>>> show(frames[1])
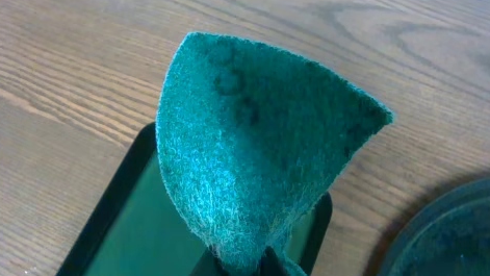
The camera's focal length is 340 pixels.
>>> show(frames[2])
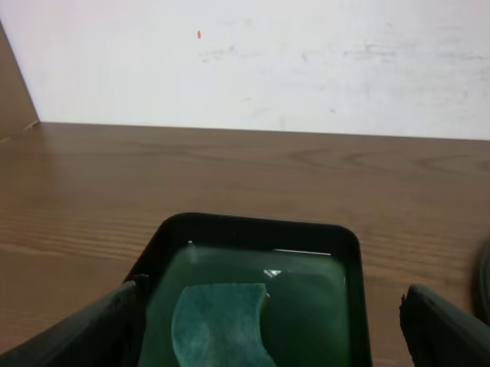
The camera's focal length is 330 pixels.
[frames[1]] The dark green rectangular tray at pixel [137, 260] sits 11.9 inches from the camera.
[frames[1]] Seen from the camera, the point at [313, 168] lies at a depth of 3.4 inches.
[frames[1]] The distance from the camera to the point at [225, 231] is 3.0 inches.
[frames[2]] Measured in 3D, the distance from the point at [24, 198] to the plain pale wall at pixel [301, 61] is 17.7 inches.
